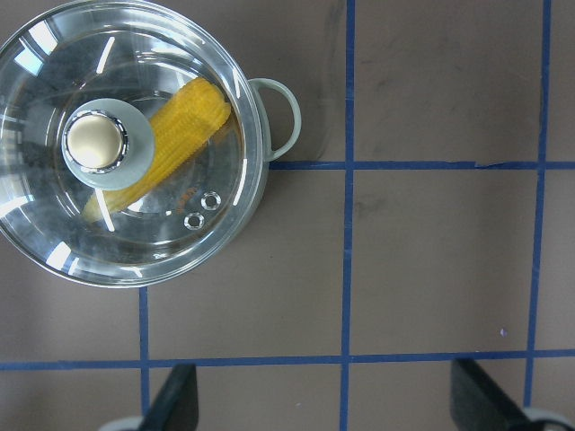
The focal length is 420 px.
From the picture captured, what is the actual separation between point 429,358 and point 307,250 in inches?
8.18

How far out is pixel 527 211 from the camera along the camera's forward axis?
511 mm

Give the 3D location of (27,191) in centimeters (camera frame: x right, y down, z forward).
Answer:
(-23.3, -1.8, 36.3)

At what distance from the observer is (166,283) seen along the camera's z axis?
1.619 feet

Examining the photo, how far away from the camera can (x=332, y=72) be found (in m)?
0.482

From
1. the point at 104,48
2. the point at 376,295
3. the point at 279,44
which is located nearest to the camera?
the point at 104,48

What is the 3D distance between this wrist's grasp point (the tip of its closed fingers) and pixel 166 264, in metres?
0.236

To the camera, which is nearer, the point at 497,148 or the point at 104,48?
the point at 104,48

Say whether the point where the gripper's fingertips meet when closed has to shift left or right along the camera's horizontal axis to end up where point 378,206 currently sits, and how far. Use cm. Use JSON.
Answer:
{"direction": "right", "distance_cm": 9.2}

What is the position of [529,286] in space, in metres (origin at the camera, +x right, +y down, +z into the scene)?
(0.297, 0.093, 0.520)

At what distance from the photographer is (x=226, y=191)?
0.378 meters

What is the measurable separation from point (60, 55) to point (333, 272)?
1.172ft

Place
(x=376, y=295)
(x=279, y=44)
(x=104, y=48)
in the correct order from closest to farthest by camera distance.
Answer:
(x=104, y=48)
(x=279, y=44)
(x=376, y=295)

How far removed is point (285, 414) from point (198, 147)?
0.345 m

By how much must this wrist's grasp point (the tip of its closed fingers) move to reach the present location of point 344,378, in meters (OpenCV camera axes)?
(0.053, 0.147, 0.358)

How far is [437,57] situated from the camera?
1.601 ft

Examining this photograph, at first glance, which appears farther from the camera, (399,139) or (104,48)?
(399,139)

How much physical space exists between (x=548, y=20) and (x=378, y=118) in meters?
0.236

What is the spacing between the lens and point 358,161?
1.620 feet

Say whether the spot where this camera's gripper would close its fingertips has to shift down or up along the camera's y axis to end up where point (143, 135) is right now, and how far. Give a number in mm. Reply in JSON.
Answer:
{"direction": "up", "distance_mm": 118}

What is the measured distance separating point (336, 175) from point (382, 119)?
3.34 inches

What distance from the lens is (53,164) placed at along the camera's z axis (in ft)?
1.275

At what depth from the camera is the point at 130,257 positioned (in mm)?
379

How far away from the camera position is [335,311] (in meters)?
0.509

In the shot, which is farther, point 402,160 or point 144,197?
point 402,160

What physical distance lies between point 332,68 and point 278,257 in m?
0.231

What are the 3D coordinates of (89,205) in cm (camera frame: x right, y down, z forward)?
(-19.7, -0.7, 40.2)
